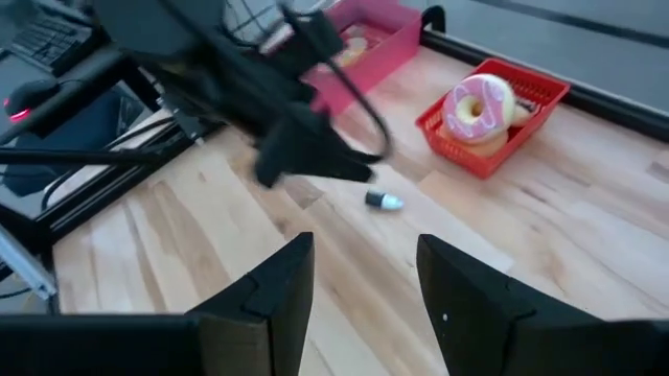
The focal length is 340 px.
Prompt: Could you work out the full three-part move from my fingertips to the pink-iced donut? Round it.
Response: right 16 centimetres; up 1 centimetre; forward 32 centimetres

